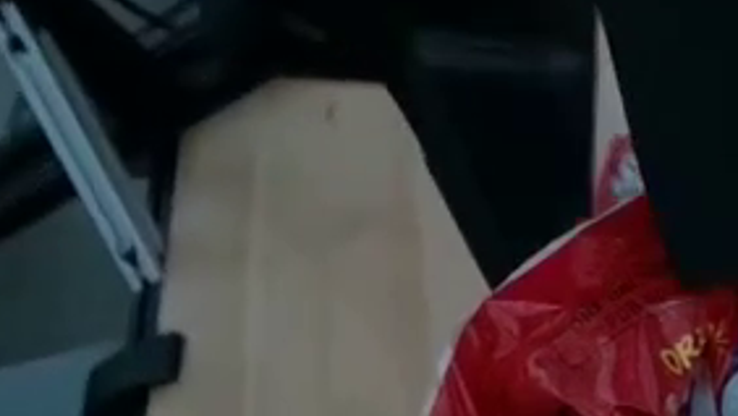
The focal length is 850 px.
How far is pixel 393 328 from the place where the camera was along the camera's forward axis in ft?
1.11

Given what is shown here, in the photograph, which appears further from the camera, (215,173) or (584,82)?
(215,173)

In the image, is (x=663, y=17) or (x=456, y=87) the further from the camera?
(x=456, y=87)

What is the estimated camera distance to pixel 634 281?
0.339 ft

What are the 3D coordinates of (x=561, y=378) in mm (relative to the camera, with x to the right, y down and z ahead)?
(23, 20, 98)

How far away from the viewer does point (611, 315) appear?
4.00 inches

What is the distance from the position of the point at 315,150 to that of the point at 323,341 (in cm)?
11.7

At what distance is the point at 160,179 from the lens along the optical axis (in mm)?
502

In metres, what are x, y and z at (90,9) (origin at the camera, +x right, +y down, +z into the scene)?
(-0.140, -0.101, 0.486)

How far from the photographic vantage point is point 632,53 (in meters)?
0.10

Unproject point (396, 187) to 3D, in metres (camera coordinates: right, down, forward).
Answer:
(0.013, -0.009, 0.387)

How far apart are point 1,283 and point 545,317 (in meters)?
2.57

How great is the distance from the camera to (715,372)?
10.0cm

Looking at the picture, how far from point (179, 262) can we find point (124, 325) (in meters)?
0.04

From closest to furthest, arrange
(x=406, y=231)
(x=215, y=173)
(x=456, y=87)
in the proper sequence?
1. (x=456, y=87)
2. (x=406, y=231)
3. (x=215, y=173)

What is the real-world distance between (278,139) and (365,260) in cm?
11.9

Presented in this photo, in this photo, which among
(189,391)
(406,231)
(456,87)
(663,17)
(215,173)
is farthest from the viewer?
(215,173)

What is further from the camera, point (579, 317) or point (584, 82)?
point (584, 82)

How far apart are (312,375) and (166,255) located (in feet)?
0.48

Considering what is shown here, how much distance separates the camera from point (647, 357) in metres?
0.10

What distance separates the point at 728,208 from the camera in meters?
0.10

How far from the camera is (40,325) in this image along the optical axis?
2210 mm
